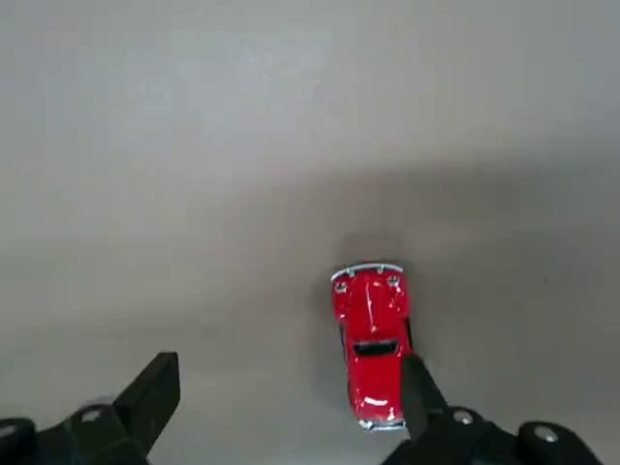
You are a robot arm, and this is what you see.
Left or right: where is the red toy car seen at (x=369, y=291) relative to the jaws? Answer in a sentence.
The side of the gripper that the red toy car is on is the right.

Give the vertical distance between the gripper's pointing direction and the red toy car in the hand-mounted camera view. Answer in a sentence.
In the wrist camera image, the vertical offset of the red toy car from the gripper's pointing line is 0.012 m up.

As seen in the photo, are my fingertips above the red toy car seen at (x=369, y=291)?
No.

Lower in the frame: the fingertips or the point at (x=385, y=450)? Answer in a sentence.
The point at (x=385, y=450) is lower in the frame.

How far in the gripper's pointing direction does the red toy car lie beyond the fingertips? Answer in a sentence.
For the fingertips to be even with the red toy car, the arm must advance 0.064 m.

